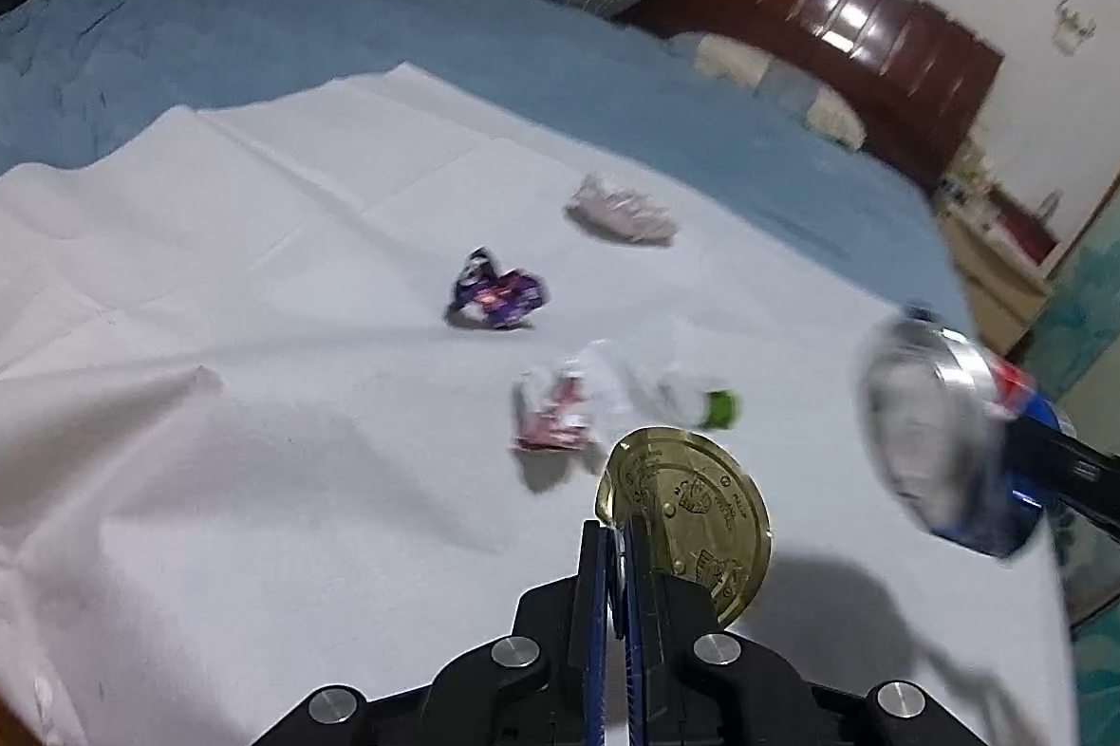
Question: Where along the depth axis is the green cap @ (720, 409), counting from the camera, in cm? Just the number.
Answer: 33.6

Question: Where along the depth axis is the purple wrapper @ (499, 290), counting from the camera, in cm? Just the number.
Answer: 30.2

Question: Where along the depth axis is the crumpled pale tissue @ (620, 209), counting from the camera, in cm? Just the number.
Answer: 48.0

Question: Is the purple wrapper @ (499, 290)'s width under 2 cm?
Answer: No

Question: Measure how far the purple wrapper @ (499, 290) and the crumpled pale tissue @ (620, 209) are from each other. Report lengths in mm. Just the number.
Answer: 217

